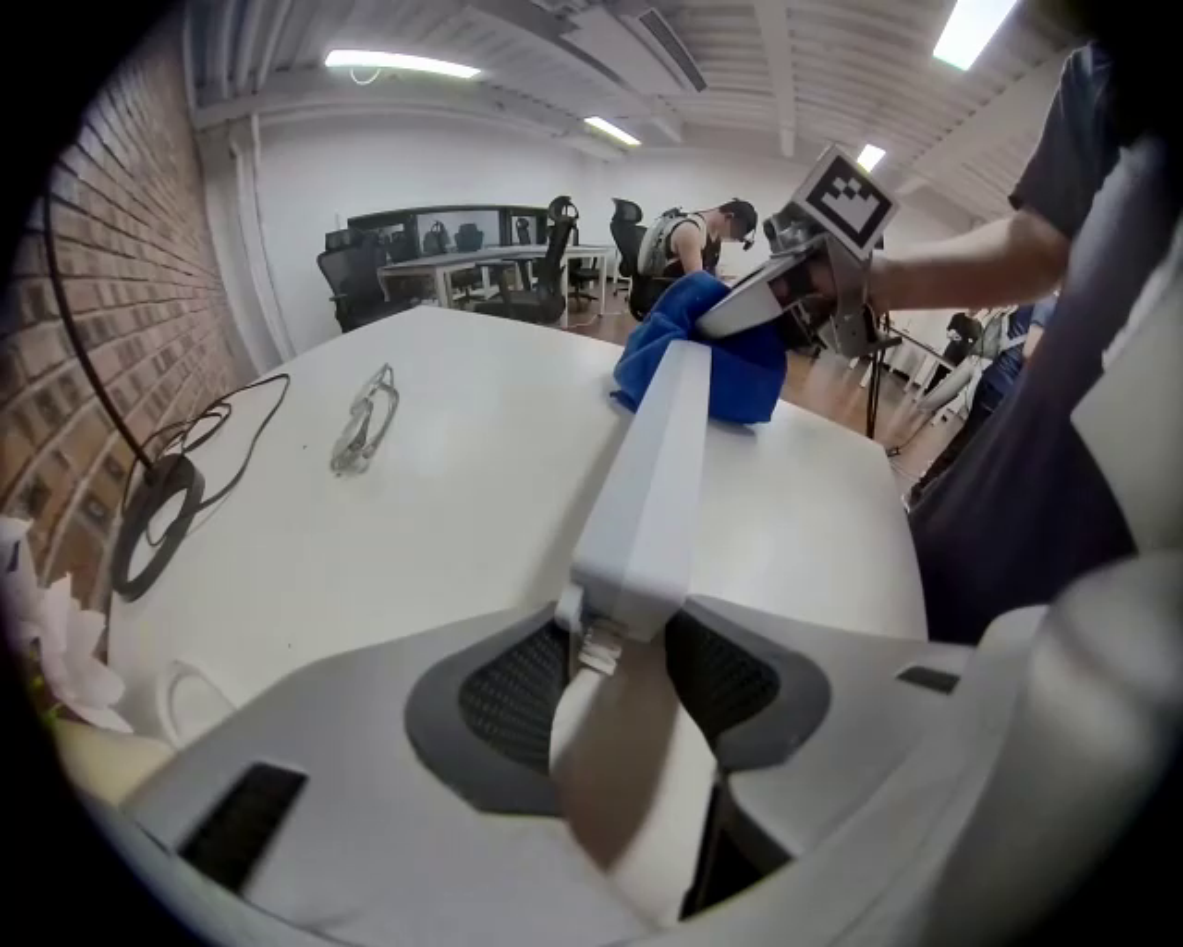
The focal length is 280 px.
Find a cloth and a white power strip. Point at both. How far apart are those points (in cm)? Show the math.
Cloth: at (736, 387), depth: about 21.1 cm
White power strip: at (646, 472), depth: about 9.9 cm
Gap in the image plane: about 10.8 cm
Depth gap = 21.1 - 9.9 = 11.2 cm
Total distance = sqrt(gap in the image plane^2 + depth gap^2) = sqrt(10.8^2 + 11.2^2) = 15.6 cm
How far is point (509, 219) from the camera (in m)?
3.114
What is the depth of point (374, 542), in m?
0.116
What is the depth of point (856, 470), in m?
0.191
